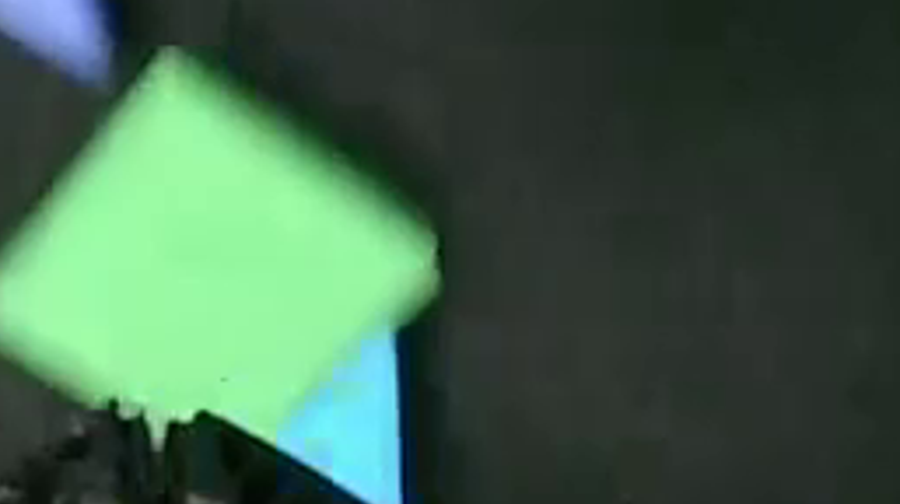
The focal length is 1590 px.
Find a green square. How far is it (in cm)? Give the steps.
Location: (211, 260)
Opposite edges: (64, 178), (327, 369)
Span in pixels = sqrt((327 - 64)^2 + (369 - 178)^2) = 325 px
Actual span: about 3.6 cm
Distance = focal length * actual span / span in pixels = 1590 * 3.6 / 325 = 17.6 cm
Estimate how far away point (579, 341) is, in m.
0.184
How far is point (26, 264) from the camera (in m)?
0.175
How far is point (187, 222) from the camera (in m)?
0.172
